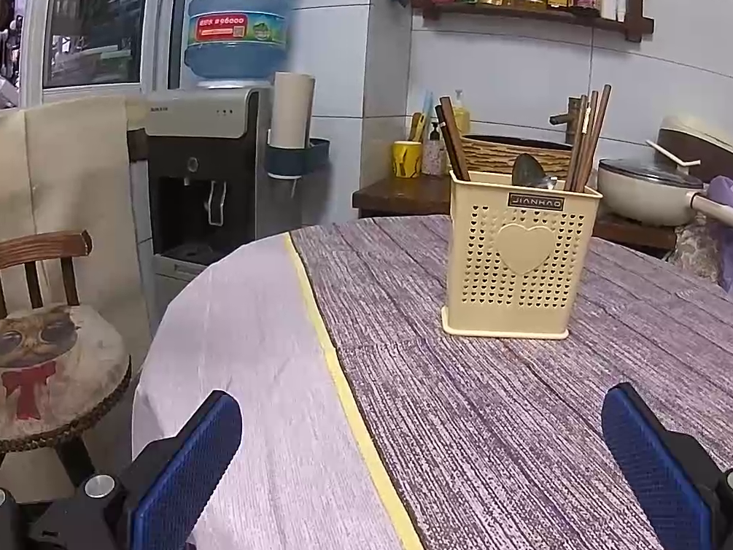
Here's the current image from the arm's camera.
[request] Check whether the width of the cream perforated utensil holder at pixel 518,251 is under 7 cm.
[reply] Nope
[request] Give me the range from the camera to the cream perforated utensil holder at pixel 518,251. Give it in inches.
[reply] About 16.1 in
